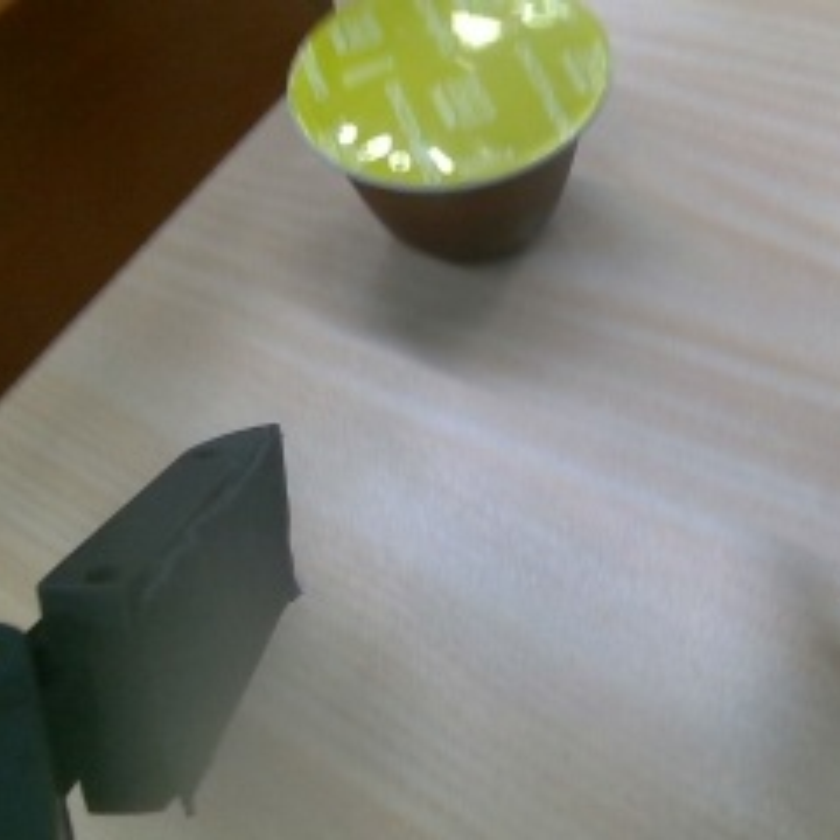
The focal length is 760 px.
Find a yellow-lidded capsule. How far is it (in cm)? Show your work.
Location: (460, 106)
Opposite edges: (302, 131), (582, 131)
Size in pixels = 582 − 302 = 280 px
Physical size ≈ 4.3 cm
Distance = focal length × physical size / size in pixels = 760 × 4.3 / 280 = 11.7 cm
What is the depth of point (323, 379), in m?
0.14
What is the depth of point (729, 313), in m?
0.14
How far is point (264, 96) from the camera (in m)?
0.17
